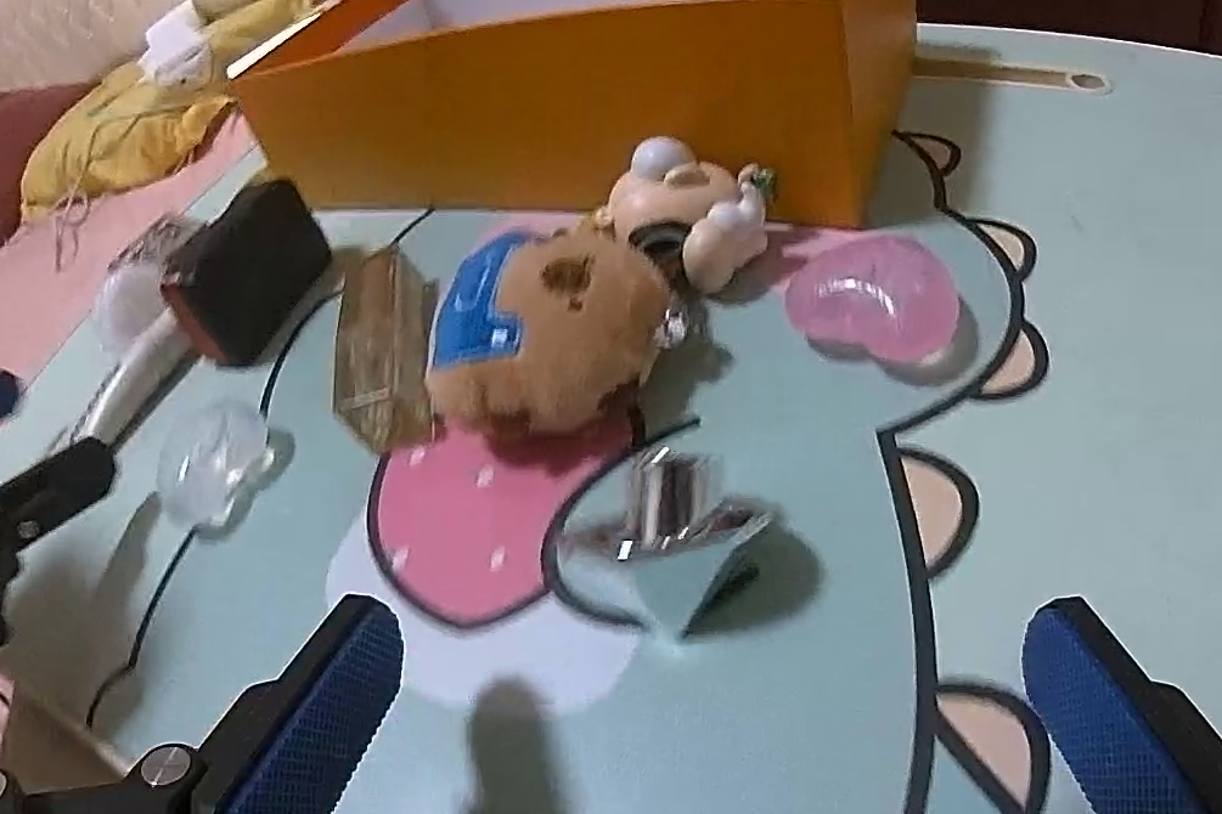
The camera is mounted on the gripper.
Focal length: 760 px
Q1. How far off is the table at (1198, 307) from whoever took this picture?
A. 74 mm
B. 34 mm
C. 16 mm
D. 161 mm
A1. D

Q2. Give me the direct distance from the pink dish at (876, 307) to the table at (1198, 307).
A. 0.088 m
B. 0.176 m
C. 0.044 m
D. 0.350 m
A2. A

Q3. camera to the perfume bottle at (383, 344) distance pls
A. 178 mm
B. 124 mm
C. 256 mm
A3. A

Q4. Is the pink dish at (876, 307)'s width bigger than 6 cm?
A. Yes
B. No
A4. B

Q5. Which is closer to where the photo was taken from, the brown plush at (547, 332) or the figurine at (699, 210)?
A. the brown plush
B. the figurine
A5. A

